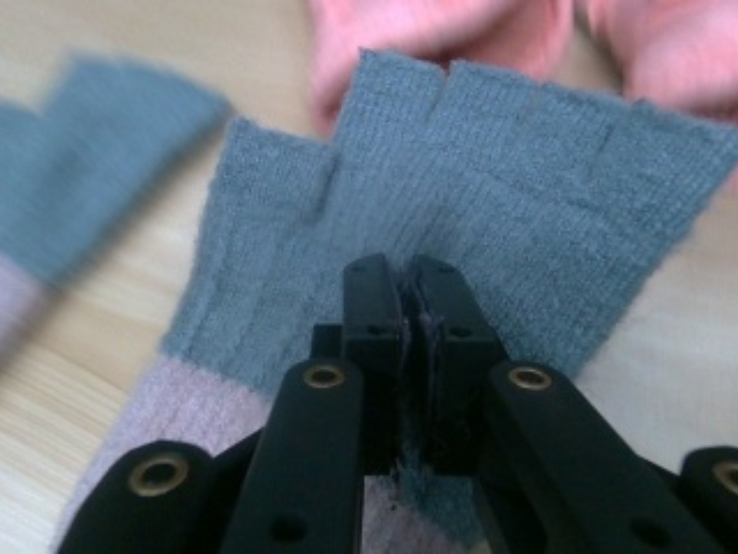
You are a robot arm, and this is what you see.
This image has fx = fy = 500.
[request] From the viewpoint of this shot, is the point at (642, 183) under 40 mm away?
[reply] Nope
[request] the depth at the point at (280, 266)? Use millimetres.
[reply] 128 mm
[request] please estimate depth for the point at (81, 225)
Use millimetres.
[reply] 176 mm
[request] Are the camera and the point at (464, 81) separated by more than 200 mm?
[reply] Nope
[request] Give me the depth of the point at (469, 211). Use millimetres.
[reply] 121 mm
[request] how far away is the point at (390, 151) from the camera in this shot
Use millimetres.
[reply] 132 mm
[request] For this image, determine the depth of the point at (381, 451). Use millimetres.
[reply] 78 mm
